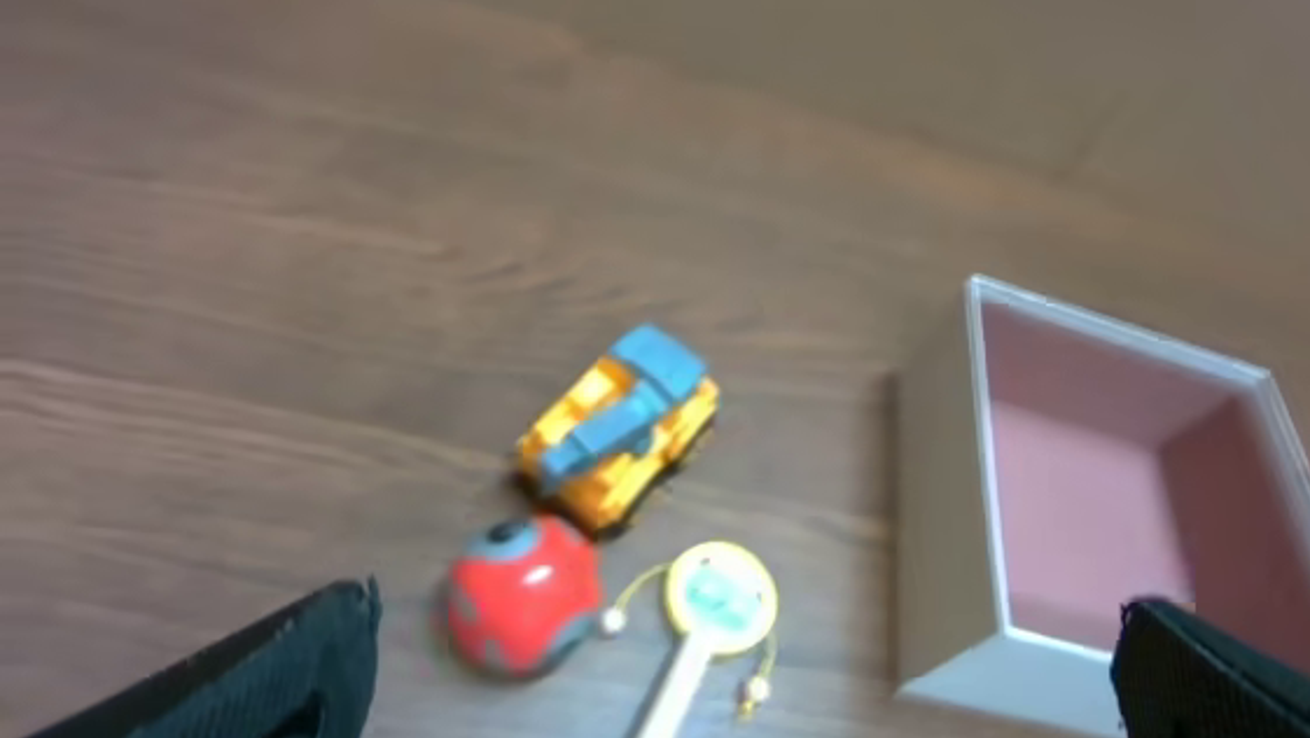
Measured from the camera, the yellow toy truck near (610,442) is 27.8 centimeters away.
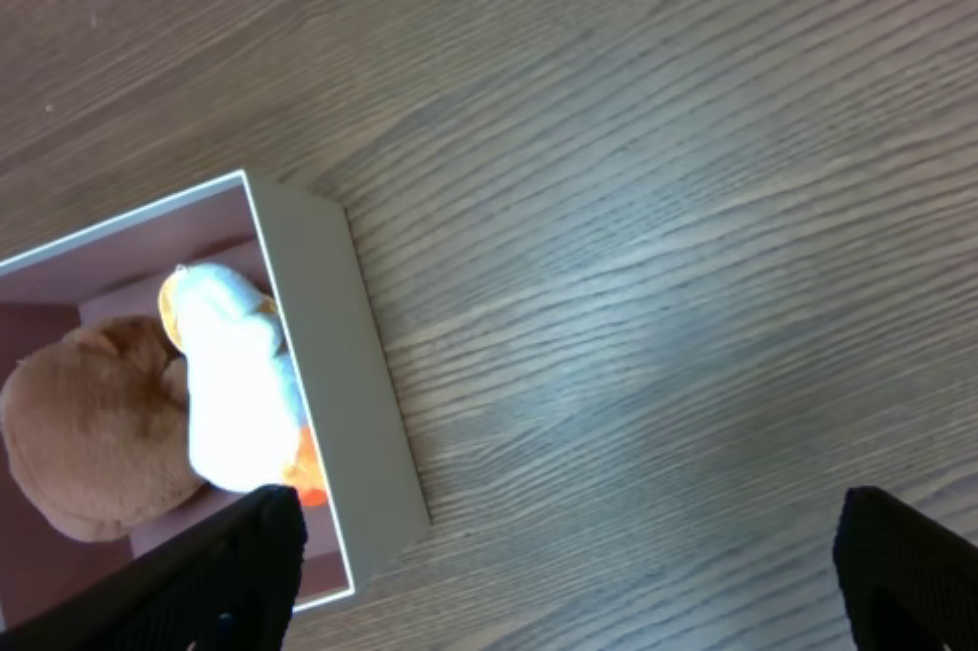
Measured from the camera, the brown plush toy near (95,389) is 31.7 centimeters away.
